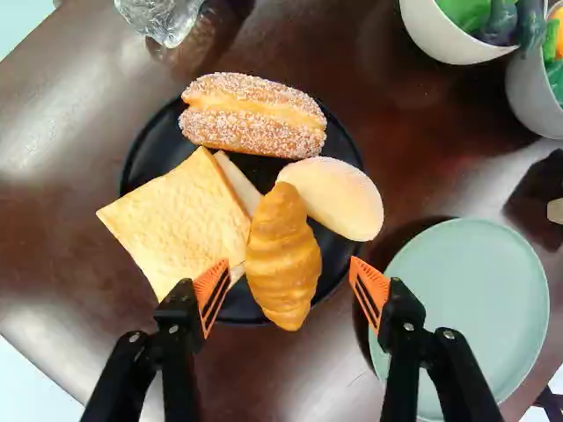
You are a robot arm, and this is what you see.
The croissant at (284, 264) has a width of 2.6 in.
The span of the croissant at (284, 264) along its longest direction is 4.6 in.
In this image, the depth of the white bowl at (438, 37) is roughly 8.4 in.
